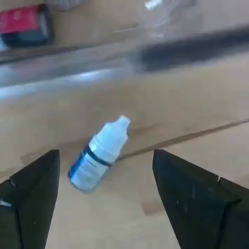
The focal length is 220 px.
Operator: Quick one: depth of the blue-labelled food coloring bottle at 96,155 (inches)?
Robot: approximately 5 in
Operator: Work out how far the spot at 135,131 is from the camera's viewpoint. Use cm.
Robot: approximately 14 cm
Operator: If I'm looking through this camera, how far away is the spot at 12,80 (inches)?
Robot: approximately 5 in
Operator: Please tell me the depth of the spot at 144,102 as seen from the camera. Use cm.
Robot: approximately 13 cm
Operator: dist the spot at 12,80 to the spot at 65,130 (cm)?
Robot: approximately 4 cm
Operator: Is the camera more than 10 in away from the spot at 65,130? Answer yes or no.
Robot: no
